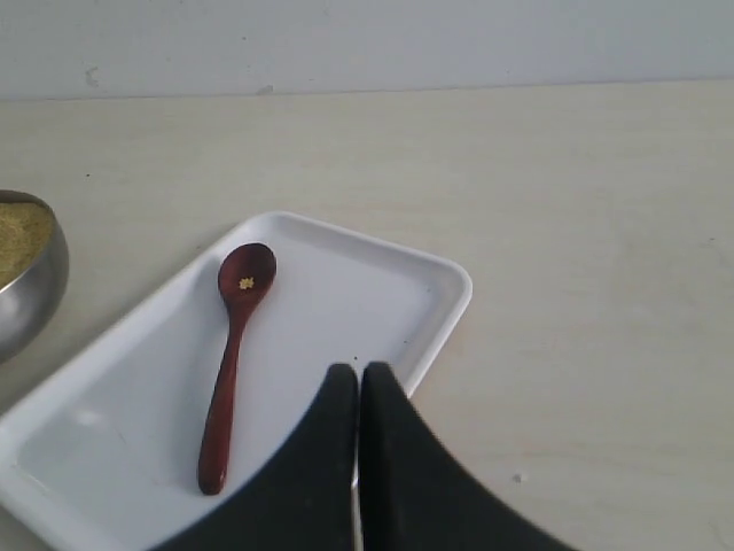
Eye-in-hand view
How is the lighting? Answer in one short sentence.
The lighting is soft and rather dim.

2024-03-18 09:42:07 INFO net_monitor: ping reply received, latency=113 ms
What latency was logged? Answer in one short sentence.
The logged latency was 113 ms.

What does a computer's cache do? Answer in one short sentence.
A cache keeps frequently used data close at hand so it can be accessed faster.

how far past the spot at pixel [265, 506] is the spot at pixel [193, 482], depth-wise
0.225 m

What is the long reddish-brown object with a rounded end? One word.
Spoon

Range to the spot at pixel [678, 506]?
0.262 m

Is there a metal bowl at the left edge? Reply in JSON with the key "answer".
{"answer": "yes"}

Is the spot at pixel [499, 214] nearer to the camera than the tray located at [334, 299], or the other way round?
The tray located at [334, 299]

